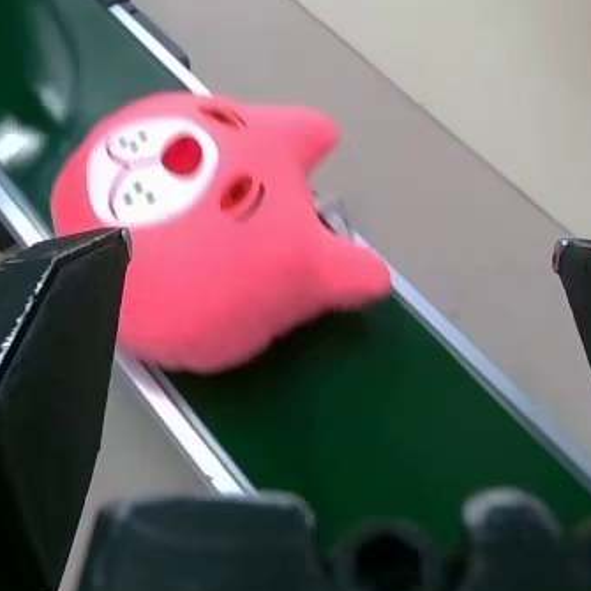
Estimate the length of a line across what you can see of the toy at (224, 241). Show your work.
True size ~ 8.6 cm
Edge pixels: (156, 94), (271, 340)
Size in the image = sqrt((271 - 156)**2 + (340 - 94)**2) = 272 px
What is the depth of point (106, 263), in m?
0.092
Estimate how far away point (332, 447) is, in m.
0.198
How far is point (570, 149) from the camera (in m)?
0.347
